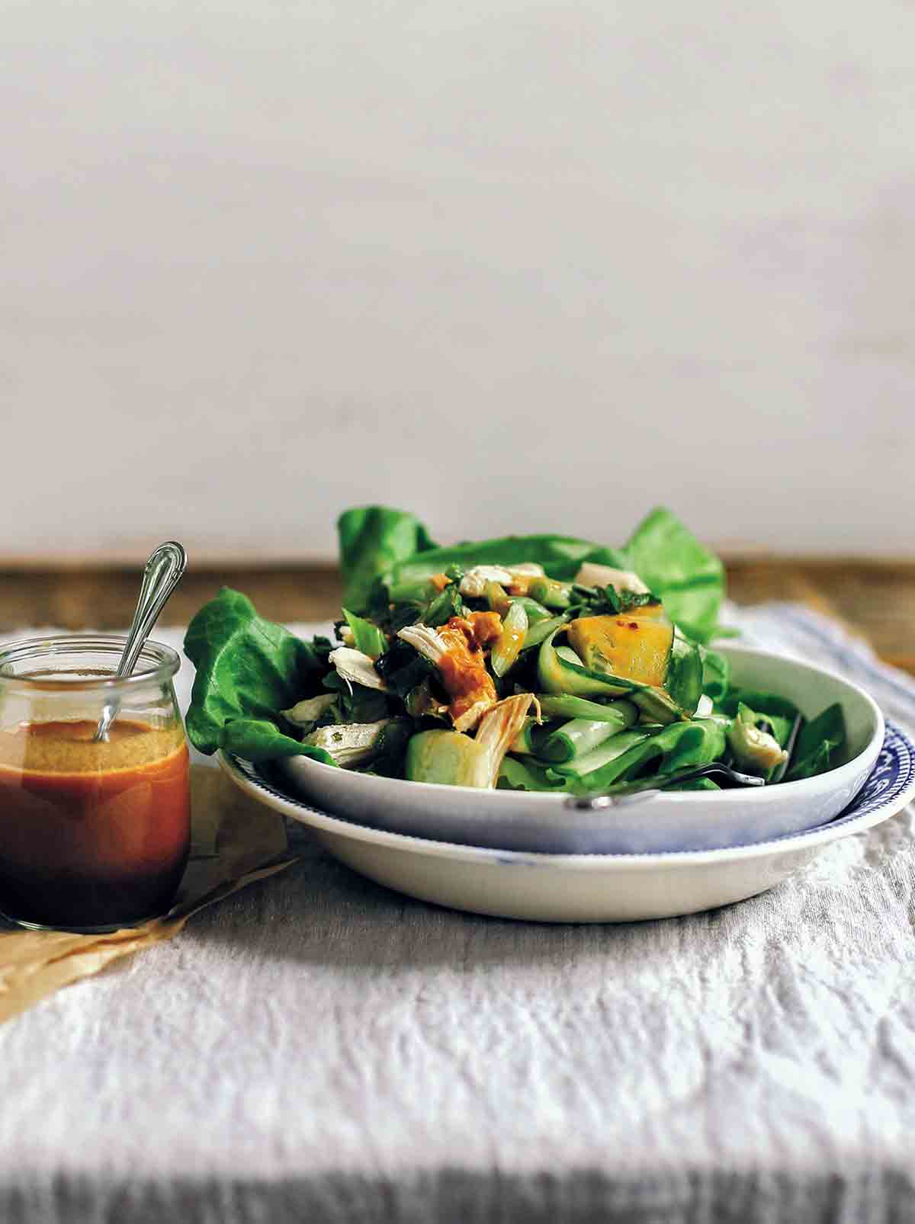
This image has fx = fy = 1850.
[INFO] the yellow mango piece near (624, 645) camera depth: 684 mm
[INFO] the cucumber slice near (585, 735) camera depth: 653 mm
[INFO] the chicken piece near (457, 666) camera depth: 655 mm
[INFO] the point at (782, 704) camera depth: 762 mm
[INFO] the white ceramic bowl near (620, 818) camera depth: 597 mm
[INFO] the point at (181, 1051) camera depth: 562 mm
